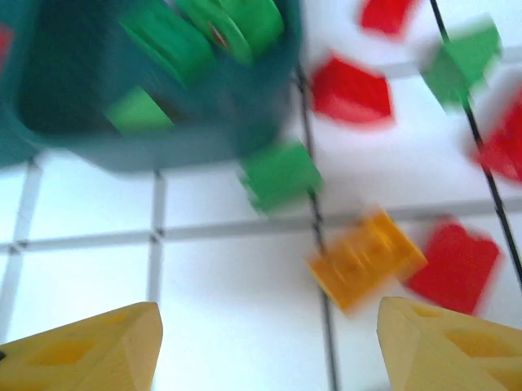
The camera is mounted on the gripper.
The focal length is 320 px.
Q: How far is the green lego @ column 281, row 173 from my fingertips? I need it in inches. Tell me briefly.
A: From the fingertips, the distance to the green lego @ column 281, row 173 comes to 4.2 in.
